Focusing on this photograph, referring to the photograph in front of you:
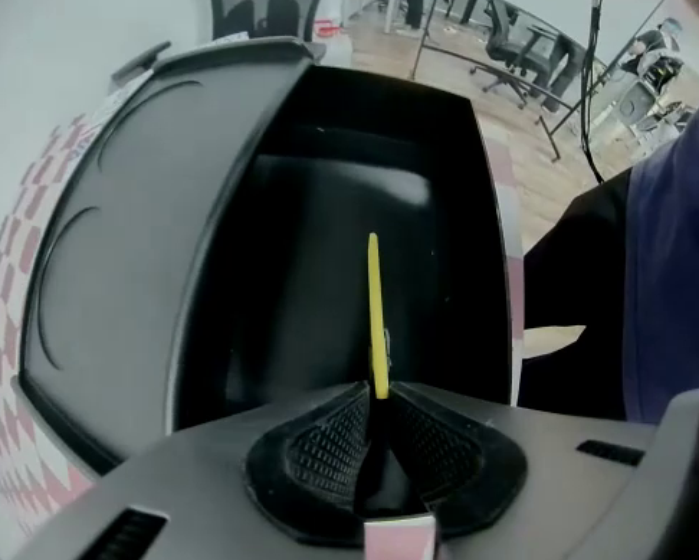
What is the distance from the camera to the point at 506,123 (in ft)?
3.75

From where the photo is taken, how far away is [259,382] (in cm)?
11.8

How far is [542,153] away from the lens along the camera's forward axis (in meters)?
1.08

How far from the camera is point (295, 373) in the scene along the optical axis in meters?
0.12

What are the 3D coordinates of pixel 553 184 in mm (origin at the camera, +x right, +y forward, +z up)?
(1340, 1007, 638)

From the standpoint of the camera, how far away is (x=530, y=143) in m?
1.10

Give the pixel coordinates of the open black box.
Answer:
(305,291)

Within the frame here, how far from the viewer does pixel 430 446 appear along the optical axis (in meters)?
0.07

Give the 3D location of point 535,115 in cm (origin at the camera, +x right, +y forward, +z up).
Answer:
(157.8, 119.3, 144.4)

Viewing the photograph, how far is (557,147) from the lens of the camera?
1.10m

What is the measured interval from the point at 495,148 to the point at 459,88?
187.3cm

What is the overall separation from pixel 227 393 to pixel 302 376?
0.05 m

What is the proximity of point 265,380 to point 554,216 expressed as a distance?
158.5 centimetres

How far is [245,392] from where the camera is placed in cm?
11.5

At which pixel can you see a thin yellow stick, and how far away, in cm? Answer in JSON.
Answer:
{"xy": [376, 313], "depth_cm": 11.7}
